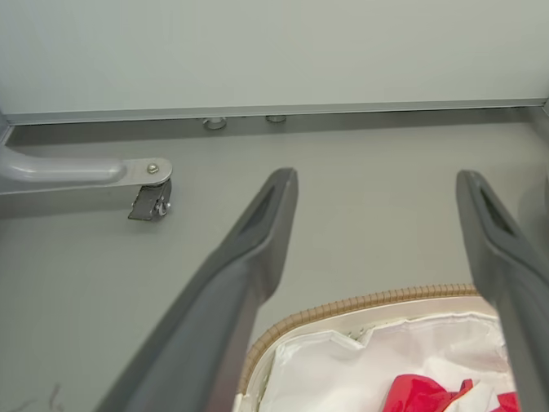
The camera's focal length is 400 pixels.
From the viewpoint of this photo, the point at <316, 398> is 0.405 metres away.
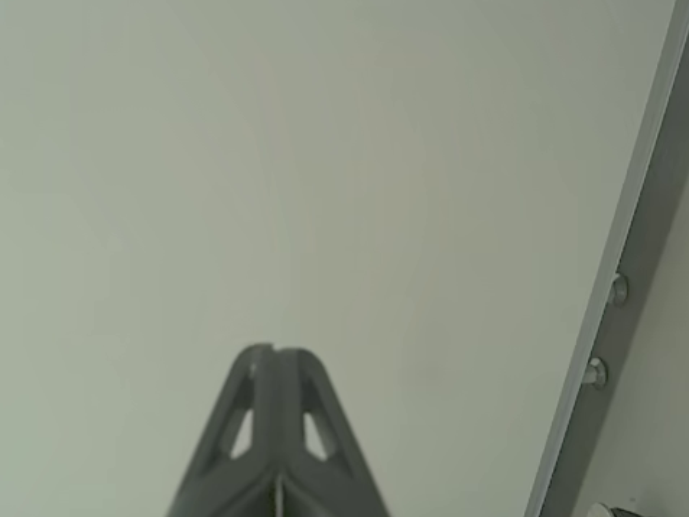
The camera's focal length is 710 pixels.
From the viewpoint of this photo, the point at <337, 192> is 0.674 metres away.
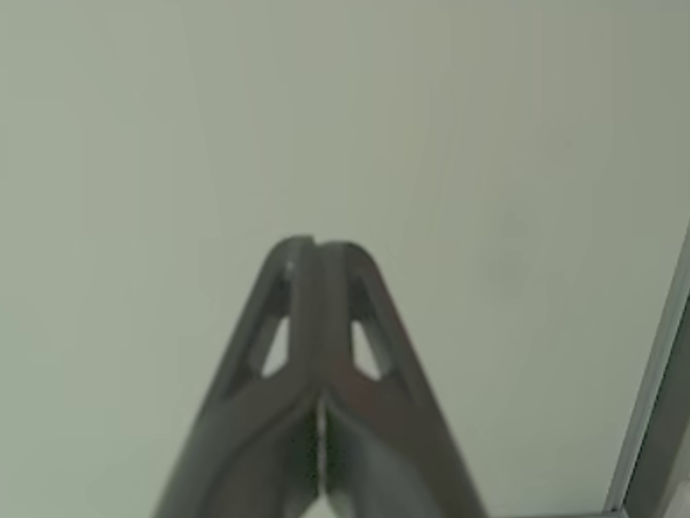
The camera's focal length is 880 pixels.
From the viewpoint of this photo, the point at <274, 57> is 0.648 metres away.
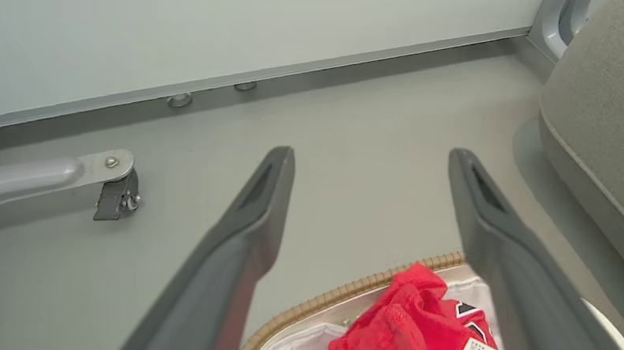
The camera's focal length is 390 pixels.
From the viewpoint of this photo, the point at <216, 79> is 0.588 metres away.
